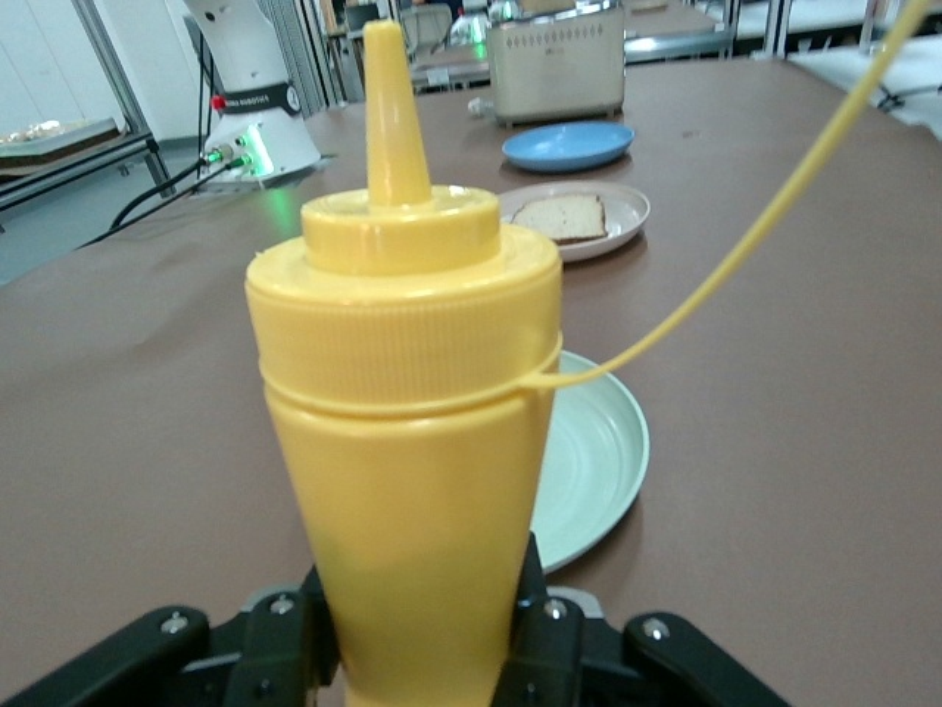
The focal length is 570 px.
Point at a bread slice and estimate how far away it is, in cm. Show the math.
Pixel: (570, 220)
Opposite edges: (512, 219), (604, 219)
Apparent size = 604 - 512 = 92 px
True size ≈ 10.2 cm
Depth = focal length · true size / apparent size = 570 · 10.2 / 92 = 63.2 cm
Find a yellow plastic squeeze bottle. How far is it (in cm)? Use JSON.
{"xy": [404, 317], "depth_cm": 9.3}
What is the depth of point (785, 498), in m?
0.296
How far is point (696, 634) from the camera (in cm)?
10.7
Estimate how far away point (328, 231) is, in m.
0.099
